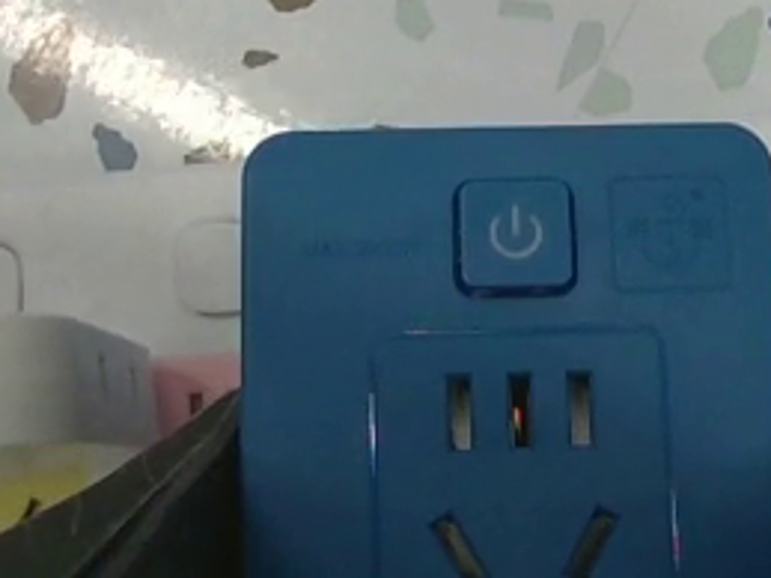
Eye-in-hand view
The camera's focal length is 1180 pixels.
[request] When resizing the outline of the blue plug to match the square button near 516,218, would a scale factor below 1 be an error?
A. yes B. no
[reply] B. no
[request] When the square button near 516,218 is dragged toward the photo's centre, which side of it leads, left or right?
A. right B. left
[reply] B. left
[request] When carrying the square button near 516,218 past obstacles, does the arm need less clearance than with the blue plug?
A. no B. yes
[reply] B. yes
[request] If a banner gradually covered the image from the top down, which of the square button near 516,218 or the blue plug would be hidden first?
A. the blue plug B. the square button
[reply] B. the square button
[request] Panning which way, right or left, would bring the square button near 516,218 through the centre of the view before it exits?
A. left B. right
[reply] B. right
